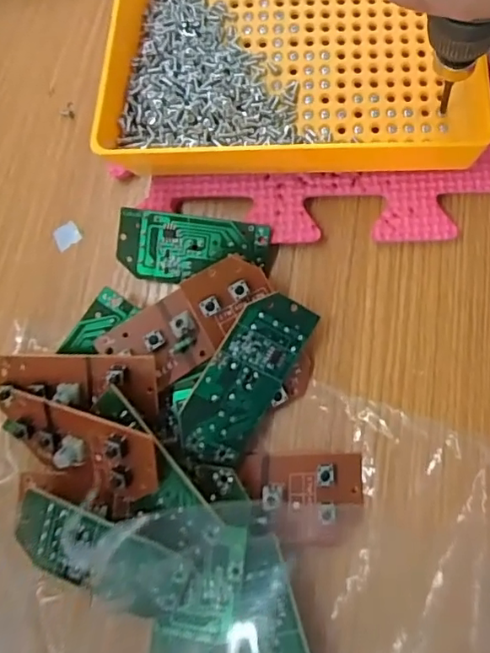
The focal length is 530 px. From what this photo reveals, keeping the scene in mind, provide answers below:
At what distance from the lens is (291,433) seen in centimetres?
22.1

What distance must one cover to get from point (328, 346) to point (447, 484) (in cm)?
6.5

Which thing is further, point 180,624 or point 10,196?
point 10,196

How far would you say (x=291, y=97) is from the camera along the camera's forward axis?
20.6 centimetres

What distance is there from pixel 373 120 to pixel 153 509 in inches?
6.31

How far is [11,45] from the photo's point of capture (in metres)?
0.261

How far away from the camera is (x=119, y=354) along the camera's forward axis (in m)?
0.218

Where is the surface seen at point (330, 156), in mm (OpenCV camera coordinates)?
(34, -68, 201)

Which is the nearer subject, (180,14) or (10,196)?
(180,14)

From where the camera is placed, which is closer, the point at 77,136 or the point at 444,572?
the point at 444,572

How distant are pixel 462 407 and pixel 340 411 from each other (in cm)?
4.6

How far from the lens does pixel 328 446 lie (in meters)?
0.219

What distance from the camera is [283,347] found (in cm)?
20.8

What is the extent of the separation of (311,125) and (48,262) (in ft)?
0.413

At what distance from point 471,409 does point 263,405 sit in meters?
0.078

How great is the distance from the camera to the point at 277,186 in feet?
0.718

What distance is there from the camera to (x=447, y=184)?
0.204 m

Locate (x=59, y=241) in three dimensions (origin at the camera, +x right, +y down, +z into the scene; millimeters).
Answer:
(-78, -40, 245)

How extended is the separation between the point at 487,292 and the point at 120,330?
144 millimetres

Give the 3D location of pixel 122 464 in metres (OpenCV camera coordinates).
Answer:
(-0.037, 0.040, 0.205)

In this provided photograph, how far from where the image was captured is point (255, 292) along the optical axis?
210mm
